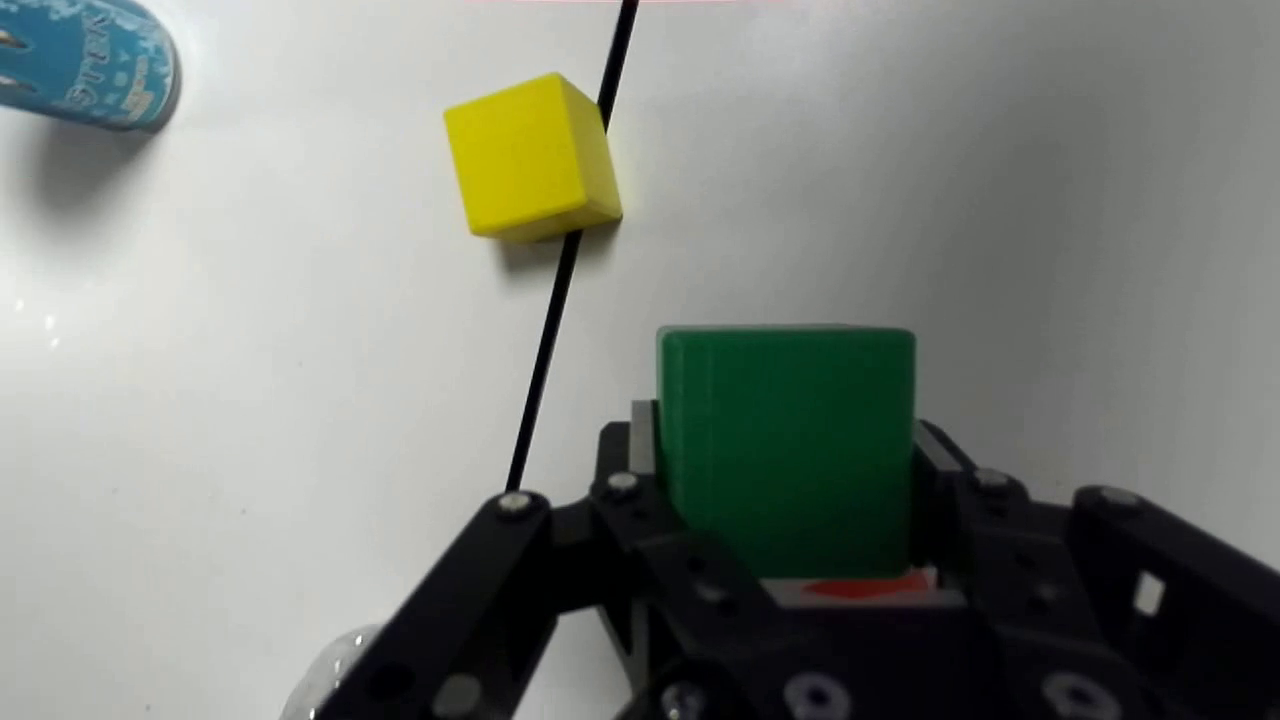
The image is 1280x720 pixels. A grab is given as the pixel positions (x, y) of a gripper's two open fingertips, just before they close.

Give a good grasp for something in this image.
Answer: [[527, 71], [554, 264]]

